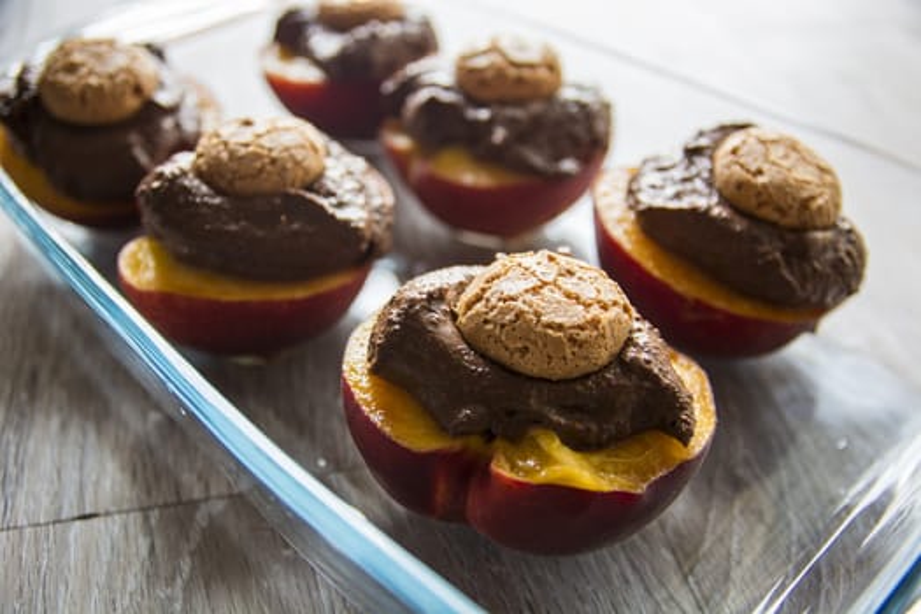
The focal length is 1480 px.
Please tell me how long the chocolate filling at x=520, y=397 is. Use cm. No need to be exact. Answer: 6
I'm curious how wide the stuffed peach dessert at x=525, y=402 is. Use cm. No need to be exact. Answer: 7
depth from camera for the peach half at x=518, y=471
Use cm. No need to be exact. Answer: 27
